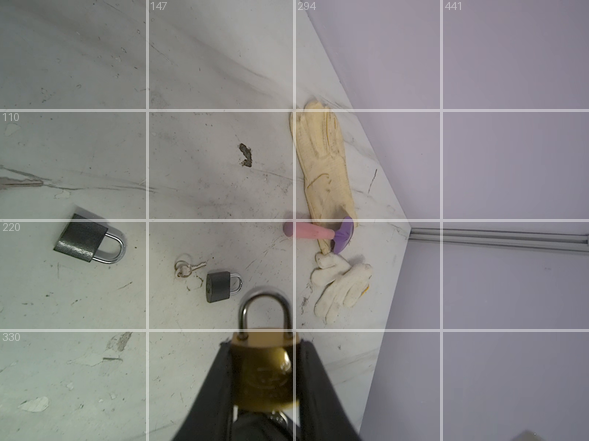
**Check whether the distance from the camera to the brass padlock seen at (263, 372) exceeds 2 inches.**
yes

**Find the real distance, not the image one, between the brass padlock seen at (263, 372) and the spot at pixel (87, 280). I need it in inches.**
9 inches

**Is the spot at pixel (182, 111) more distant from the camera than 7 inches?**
yes

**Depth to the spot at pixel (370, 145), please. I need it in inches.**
24 inches

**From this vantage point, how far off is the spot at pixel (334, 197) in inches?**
19 inches

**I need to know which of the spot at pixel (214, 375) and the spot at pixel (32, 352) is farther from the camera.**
the spot at pixel (32, 352)

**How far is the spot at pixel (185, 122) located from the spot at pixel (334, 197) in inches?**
12 inches

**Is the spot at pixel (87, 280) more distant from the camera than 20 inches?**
no

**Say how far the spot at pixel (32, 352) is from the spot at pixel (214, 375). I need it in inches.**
9 inches

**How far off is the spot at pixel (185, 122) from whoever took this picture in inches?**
11 inches

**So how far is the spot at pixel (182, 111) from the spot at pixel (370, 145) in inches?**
18 inches

